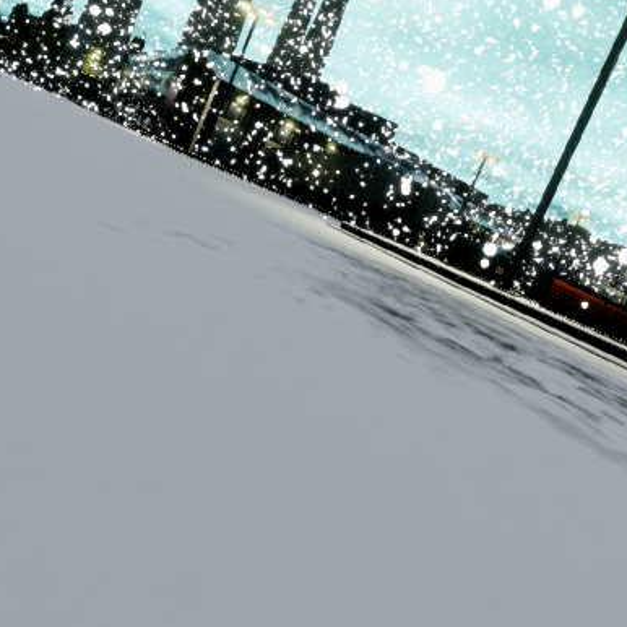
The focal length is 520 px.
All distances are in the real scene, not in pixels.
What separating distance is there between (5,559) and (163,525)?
0.19 m

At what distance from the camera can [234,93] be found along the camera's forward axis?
133 ft

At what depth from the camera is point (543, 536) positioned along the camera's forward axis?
1.17 m

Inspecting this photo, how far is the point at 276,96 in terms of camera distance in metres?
39.4

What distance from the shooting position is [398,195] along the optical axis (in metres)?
36.6

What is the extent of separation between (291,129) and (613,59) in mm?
35335

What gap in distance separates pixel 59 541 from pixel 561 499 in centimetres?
124

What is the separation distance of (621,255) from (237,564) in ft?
14.5

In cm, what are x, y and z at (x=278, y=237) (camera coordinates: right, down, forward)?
(-34, -75, 494)

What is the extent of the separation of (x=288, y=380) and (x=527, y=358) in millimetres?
3097

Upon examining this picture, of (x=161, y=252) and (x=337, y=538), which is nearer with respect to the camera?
(x=337, y=538)

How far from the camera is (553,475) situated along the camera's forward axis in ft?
5.17

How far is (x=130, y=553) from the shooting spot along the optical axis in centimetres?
63

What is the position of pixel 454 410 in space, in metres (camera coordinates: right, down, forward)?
(0.47, 0.31, 1.79)

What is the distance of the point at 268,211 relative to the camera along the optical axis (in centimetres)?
865

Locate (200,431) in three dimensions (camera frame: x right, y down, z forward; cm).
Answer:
(-20, 20, 96)

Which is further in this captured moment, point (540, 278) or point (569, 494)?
point (540, 278)

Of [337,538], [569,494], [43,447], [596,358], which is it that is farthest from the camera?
[596,358]

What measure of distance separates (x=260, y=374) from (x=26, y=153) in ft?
9.53

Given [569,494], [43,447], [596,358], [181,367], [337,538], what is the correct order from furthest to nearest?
[596,358]
[569,494]
[181,367]
[337,538]
[43,447]

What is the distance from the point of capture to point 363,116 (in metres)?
47.4

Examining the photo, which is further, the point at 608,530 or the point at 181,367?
the point at 608,530

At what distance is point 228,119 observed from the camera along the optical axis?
41.4m
